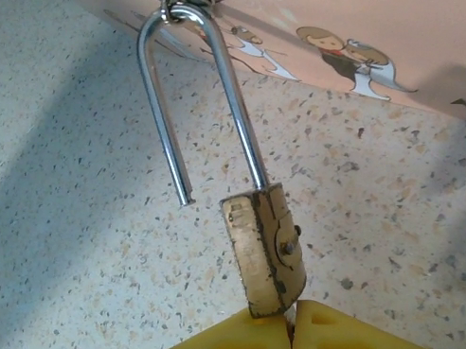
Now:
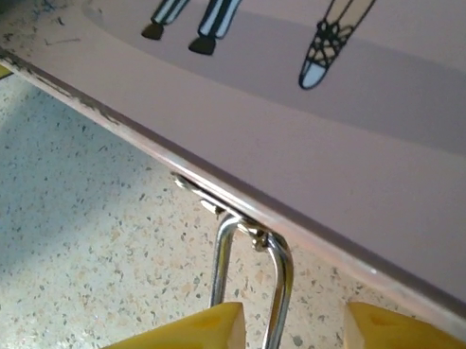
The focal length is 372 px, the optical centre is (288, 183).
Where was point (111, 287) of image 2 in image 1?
[129, 304]
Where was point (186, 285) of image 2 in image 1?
[209, 270]
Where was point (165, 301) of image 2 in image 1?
[189, 296]
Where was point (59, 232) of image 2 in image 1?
[67, 268]
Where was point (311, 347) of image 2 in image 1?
[364, 285]
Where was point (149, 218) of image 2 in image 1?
[157, 218]
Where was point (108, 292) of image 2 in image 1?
[127, 310]
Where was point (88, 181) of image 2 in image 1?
[90, 206]
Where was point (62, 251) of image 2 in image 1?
[72, 286]
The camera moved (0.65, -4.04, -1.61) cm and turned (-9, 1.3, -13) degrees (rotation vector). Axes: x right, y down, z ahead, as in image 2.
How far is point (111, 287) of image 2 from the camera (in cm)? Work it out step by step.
In image 1: (129, 304)
Lens distortion: small
Without the rotation = (129, 304) rotated by (9, -1.3, 13) degrees = (108, 205)
Parallax in y = 205 - 287 = -82 px
Pixels from centre = 205 - 183 = 22 px
Depth = (focal length × move down - pixels from centre × move ahead) / parallax = (372 × (-4.04) - 22 × (-1.61)) / (-82) = (-1502.88 - (-35.42)) / (-82) = -1467.46 / (-82) = 17.9 cm
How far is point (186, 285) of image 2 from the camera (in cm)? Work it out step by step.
In image 1: (209, 270)
Lens distortion: small
Without the rotation = (209, 270) rotated by (9, -1.3, 13) degrees = (191, 190)
Parallax in y = 190 - 285 = -95 px
Pixels from centre = 190 - 183 = 7 px
Depth = (focal length × move down - pixels from centre × move ahead) / parallax = (372 × (-4.04) - 7 × (-1.61)) / (-95) = (-1502.88 - (-11.27)) / (-95) = -1491.61 / (-95) = 15.7 cm
